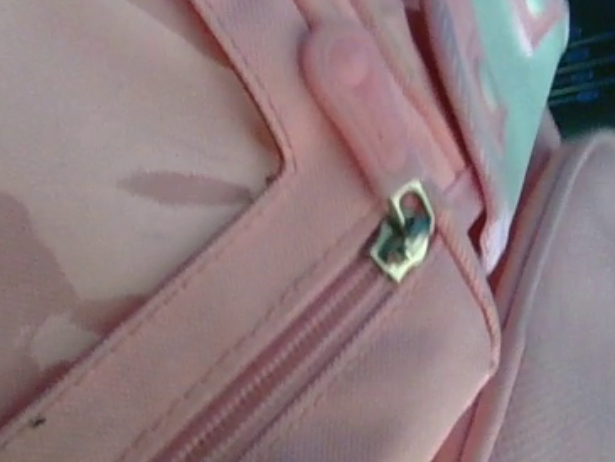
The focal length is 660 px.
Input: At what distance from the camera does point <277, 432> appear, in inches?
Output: 4.1 inches
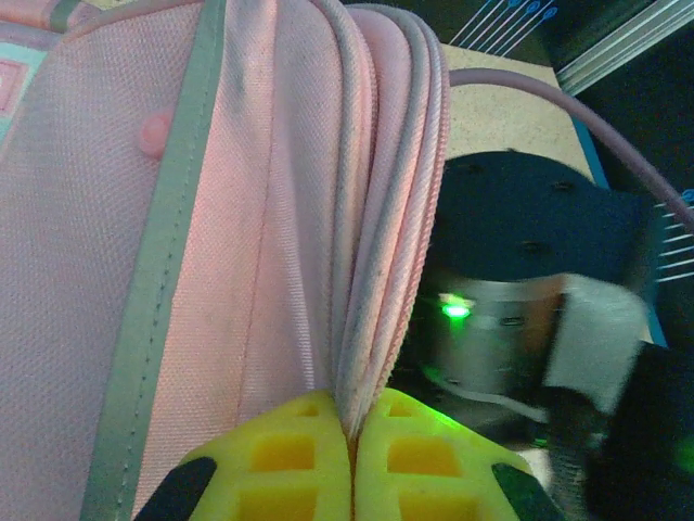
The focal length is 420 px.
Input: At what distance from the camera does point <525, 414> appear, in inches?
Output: 5.2 inches
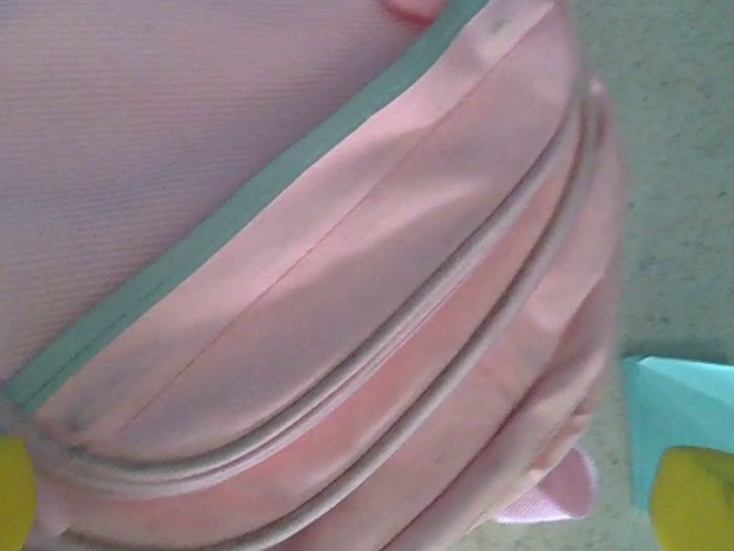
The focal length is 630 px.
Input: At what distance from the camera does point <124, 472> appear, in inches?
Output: 6.1 inches
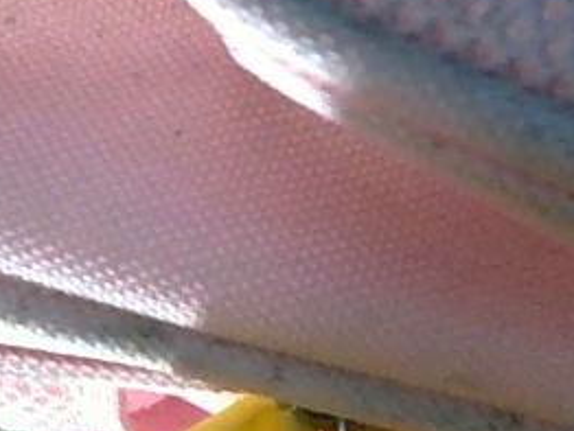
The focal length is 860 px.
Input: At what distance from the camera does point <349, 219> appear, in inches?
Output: 2.8 inches
